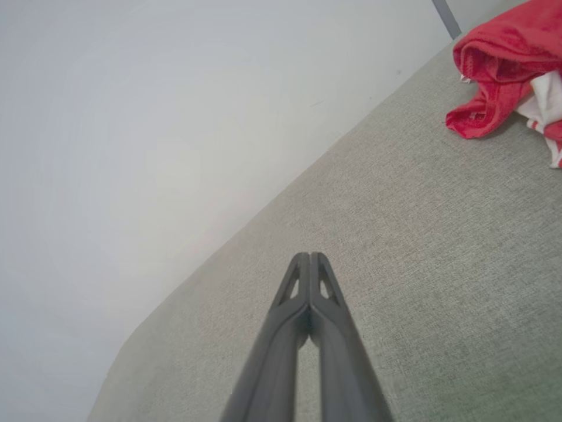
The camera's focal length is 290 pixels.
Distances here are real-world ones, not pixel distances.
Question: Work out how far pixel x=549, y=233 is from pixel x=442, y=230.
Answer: 56 mm

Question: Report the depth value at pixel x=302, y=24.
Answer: 532 mm

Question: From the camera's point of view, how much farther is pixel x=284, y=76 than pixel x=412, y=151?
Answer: 322 mm

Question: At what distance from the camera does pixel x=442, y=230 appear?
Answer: 179 mm

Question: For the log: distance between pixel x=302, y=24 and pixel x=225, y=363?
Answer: 549 mm

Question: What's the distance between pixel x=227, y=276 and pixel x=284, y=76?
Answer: 406 mm

